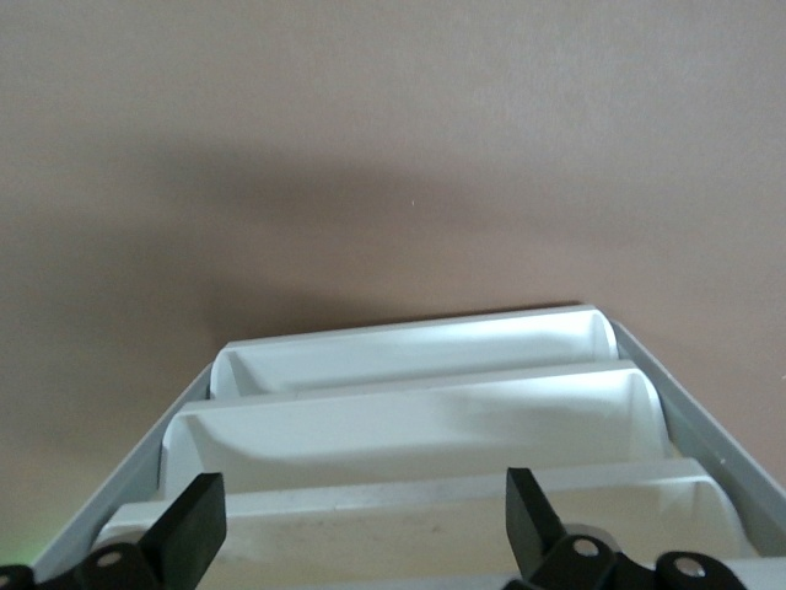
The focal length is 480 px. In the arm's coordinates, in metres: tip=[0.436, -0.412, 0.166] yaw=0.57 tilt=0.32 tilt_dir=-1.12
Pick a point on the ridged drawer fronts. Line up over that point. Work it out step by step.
Ridged drawer fronts: at (418, 432)
Spot straight below the gripper: (390, 292)
Error right in the image ≈ 0.018 m
Error up in the image ≈ -0.045 m
Image right, in the arm's axes = (cos(yaw), sin(yaw)) = (cos(0.57), sin(0.57)) = (0.842, 0.540)
Image up, in the arm's axes = (-sin(yaw), cos(yaw)) = (-0.540, 0.842)
Move = error right · image right + error up · image up = 0.018 · (0.842, 0.540) + (-0.045) · (-0.540, 0.842) = (0.039, -0.028) m
New position = tip + move = (0.436, -0.412) + (0.039, -0.028) = (0.475, -0.440) m
Length of the move = √(0.039² + (-0.028)²) = 0.048 m
Already lined up (within 0.02 m)? 0.048 ≥ 0.02, so no
